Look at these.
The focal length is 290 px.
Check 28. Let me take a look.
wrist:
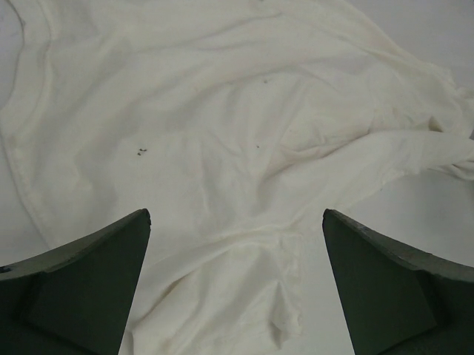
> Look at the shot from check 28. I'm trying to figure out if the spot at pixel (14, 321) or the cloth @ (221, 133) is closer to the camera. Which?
the spot at pixel (14, 321)
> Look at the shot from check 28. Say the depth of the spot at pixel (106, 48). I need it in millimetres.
~288 mm
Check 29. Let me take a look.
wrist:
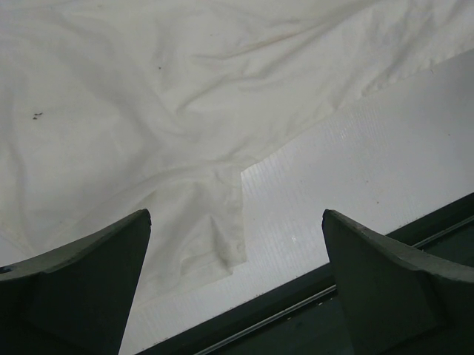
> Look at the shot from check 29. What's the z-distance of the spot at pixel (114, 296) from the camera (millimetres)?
~106 mm
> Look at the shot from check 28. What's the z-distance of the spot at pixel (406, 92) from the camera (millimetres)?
~471 mm
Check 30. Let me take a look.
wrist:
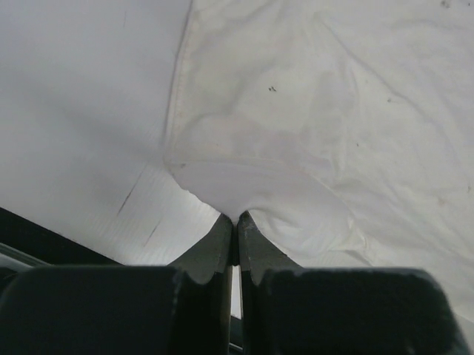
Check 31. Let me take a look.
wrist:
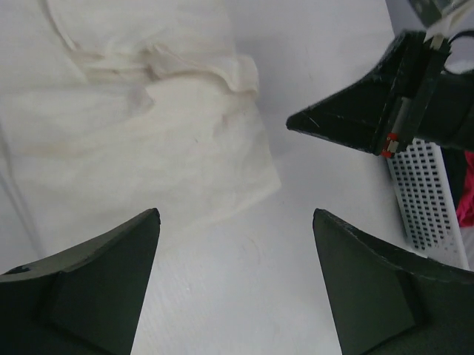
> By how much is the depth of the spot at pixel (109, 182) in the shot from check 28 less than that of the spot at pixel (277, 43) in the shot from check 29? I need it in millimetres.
56 mm
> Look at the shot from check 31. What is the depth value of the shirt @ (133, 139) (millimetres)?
~274 mm
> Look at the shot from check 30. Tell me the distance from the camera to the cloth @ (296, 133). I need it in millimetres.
~340 mm
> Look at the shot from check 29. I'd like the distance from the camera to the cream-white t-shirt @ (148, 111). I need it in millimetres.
~292 mm
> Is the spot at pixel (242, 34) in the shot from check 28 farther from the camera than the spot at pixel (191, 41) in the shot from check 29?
yes
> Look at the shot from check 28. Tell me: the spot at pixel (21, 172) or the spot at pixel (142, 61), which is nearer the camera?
the spot at pixel (21, 172)
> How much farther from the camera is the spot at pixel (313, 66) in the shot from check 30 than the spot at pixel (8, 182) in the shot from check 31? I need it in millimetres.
111 mm
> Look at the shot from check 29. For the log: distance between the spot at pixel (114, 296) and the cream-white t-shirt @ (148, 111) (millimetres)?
~223 mm
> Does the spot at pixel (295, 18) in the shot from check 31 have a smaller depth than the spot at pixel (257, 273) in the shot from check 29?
no
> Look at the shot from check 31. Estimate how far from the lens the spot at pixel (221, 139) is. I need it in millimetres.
~327 mm
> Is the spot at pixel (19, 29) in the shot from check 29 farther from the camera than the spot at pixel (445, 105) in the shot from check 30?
no
